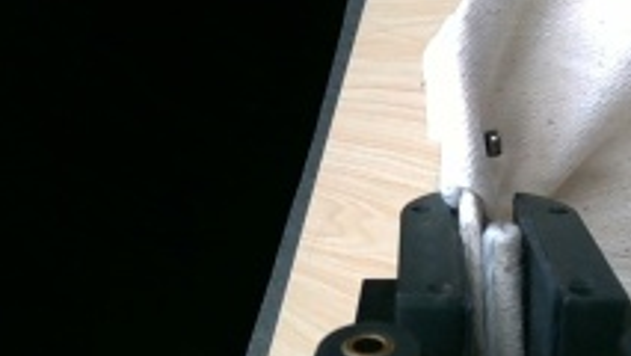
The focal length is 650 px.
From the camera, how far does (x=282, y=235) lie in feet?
4.315

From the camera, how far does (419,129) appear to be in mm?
529

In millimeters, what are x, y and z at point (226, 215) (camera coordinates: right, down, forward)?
(-159, 70, 1239)

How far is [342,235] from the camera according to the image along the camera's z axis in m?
0.574

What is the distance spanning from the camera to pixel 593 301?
0.232ft

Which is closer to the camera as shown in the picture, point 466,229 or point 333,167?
point 466,229

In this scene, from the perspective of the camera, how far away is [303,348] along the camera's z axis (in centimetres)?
58.0

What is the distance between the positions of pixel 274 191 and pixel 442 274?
121.6cm

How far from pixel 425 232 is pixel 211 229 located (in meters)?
1.151

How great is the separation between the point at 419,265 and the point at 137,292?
111.9cm

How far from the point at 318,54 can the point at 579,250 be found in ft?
4.223

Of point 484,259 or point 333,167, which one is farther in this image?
point 333,167

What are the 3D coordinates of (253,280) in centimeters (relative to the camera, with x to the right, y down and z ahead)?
(-11.7, 20.1, 129.1)

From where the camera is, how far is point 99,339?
1.109 meters

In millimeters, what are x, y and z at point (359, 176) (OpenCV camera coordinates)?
(40, -1, 573)

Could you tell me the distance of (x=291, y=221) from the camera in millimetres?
1313

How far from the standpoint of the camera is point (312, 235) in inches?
23.83

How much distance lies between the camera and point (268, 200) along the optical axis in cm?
128.6

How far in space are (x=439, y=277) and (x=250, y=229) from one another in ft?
3.948

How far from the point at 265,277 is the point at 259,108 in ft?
1.086
